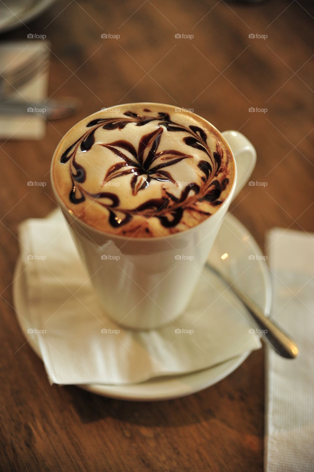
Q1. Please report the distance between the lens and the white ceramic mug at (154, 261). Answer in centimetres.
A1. 28.3 cm

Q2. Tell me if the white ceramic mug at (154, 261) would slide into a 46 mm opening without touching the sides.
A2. nope

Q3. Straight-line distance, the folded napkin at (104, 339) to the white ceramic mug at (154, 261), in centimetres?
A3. 7.3 cm

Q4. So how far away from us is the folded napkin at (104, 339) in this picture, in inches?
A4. 13.0 in

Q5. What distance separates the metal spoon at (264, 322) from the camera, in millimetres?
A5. 322 mm

